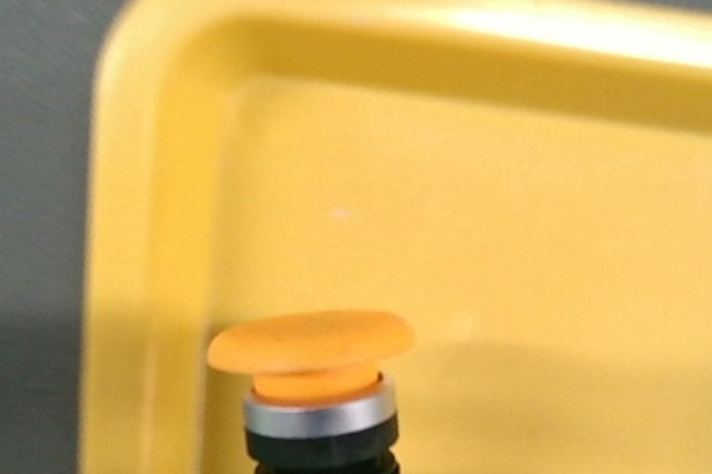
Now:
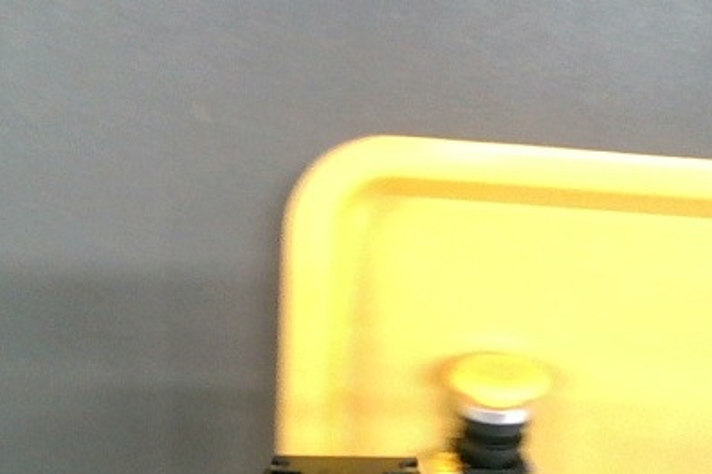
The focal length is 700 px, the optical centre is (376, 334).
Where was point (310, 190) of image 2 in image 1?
[134, 28]
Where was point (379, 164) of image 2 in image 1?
out of view
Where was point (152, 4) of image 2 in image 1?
out of view
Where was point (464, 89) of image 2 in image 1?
out of view
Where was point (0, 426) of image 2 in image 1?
out of view
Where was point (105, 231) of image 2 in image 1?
out of view
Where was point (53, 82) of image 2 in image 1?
out of view
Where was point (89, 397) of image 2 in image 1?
out of view
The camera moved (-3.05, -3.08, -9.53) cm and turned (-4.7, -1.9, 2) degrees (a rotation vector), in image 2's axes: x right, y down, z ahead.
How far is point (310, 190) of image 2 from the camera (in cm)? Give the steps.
Match in image 1: (134, 28)
Lens distortion: small
Without the rotation = (134, 28) rotated by (4.7, 1.9, -2) degrees = (139, -30)
Disparity in y = -30 - 190 = -220 px
Pixels from centre = -30 - 334 = -364 px
Depth = (focal length * move down - pixels from centre * move ahead) / disparity = (700 * (-3.08) - (-364) * (-9.53)) / (-220) = (-2156 - 3468.92) / (-220) = -5624.92 / (-220) = 25.6 cm
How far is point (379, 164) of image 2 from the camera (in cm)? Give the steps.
Match in image 1: out of view, so can't triangulate
Estimated depth ≈ 25.1 cm
